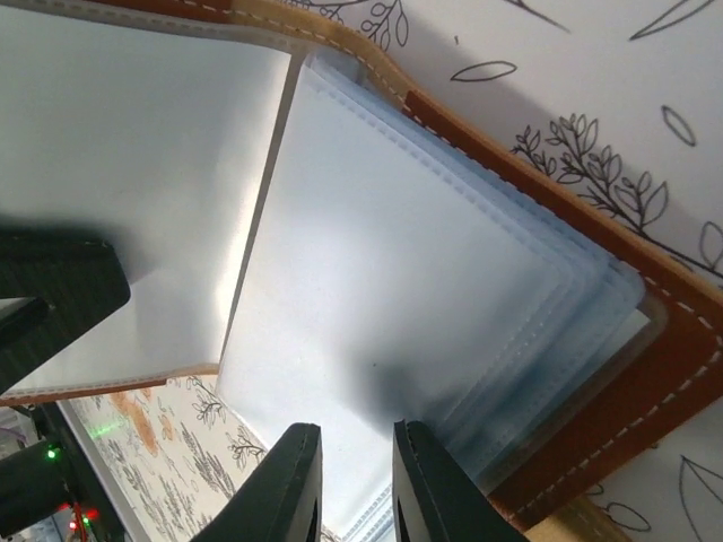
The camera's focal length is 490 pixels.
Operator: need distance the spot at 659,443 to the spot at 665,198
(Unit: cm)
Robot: 3.5
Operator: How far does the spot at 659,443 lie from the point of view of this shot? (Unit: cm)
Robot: 7.0
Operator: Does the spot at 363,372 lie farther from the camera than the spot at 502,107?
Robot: yes
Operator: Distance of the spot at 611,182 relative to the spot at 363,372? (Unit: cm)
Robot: 5.5
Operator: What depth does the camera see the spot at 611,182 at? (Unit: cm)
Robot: 6.5
